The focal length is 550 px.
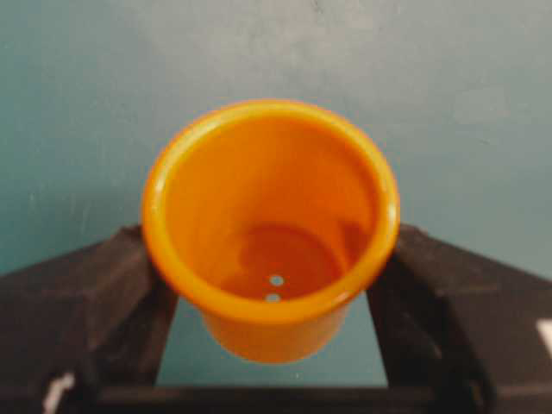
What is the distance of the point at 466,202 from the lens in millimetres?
231

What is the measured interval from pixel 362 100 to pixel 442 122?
37 mm

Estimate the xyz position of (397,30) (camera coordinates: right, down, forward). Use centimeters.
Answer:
(6.4, -8.5, 27.0)

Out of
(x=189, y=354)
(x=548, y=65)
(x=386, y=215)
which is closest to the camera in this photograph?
(x=386, y=215)

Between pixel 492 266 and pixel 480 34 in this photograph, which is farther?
pixel 480 34

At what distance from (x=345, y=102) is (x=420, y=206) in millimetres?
59

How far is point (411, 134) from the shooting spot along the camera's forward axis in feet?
0.801

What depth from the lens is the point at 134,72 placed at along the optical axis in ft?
0.848

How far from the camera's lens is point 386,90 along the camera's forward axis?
0.831 feet

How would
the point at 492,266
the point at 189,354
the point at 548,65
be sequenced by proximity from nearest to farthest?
the point at 492,266 < the point at 189,354 < the point at 548,65

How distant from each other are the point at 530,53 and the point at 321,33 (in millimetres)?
102

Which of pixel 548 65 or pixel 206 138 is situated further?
pixel 548 65

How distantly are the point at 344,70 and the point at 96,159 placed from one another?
121mm

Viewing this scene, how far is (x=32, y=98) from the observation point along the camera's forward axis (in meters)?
0.252

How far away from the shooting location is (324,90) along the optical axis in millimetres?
254

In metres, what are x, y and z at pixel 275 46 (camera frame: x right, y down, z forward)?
(0.005, -0.076, 0.266)

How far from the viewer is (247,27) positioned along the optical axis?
0.270 m

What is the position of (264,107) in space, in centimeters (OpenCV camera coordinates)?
(0.0, -2.3, 13.3)

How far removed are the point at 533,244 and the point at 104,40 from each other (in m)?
0.216

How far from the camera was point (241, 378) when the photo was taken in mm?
209

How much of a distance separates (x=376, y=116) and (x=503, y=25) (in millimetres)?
88

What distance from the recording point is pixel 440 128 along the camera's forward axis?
0.246 meters

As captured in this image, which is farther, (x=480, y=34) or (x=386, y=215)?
(x=480, y=34)
